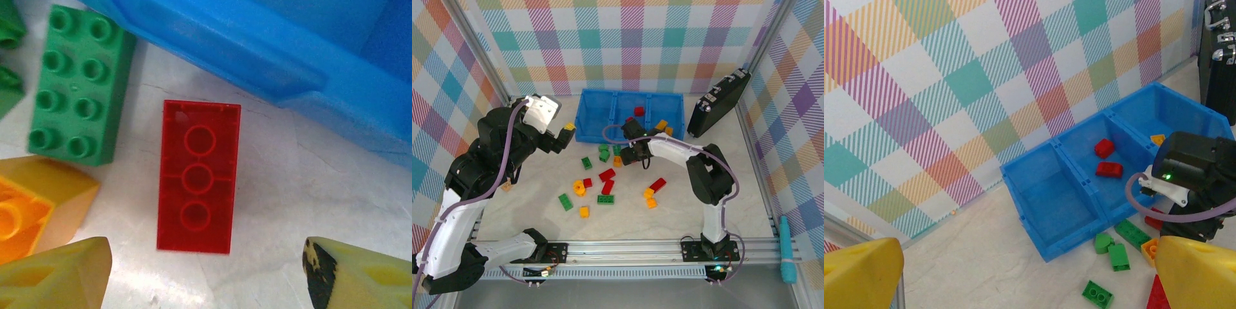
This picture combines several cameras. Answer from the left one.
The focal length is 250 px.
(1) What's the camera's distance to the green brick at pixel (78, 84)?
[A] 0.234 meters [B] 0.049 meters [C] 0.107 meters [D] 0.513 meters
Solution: [C] 0.107 meters
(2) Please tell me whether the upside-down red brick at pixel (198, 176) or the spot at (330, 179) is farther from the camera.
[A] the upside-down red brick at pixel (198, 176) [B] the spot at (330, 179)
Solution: [B] the spot at (330, 179)
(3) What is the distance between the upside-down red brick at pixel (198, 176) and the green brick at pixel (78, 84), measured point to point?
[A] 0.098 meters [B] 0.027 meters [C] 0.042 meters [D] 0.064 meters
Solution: [D] 0.064 meters
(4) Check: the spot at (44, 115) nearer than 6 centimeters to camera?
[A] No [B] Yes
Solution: [A] No
